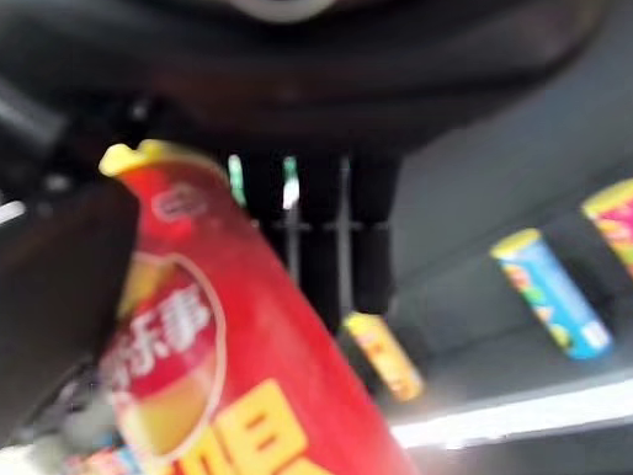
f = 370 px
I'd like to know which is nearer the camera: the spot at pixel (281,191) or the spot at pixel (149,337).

spot at pixel (149,337)

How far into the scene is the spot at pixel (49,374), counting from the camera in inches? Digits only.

2.8

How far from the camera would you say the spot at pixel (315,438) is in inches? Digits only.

3.0

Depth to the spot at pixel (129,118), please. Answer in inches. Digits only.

2.6

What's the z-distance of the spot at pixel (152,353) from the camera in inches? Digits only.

3.1

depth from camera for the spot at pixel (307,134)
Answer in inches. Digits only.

2.9

